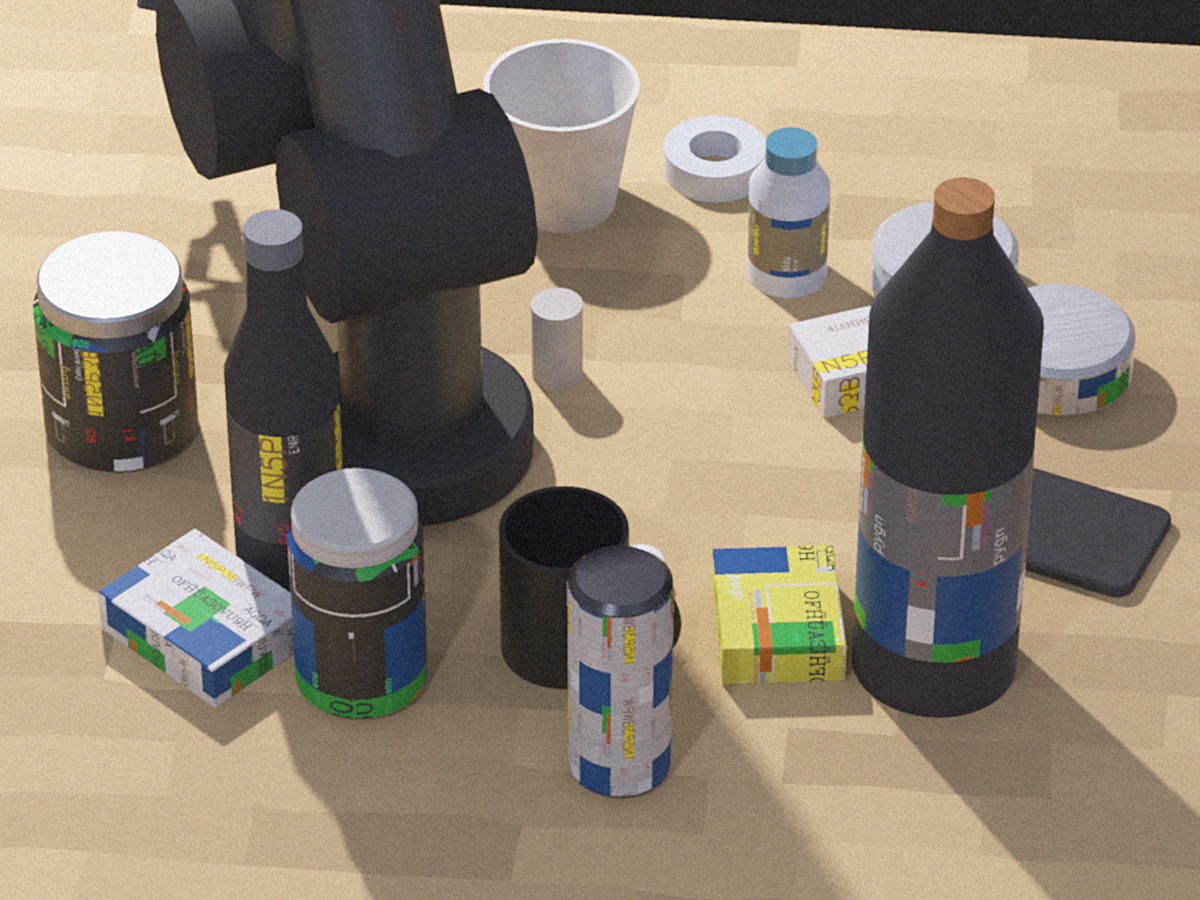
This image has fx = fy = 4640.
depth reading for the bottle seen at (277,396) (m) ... 2.4
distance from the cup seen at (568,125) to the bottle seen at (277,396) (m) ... 0.4
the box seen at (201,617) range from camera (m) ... 2.5
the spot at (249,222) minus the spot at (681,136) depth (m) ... -0.4
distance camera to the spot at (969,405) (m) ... 2.3
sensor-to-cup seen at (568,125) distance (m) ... 2.8
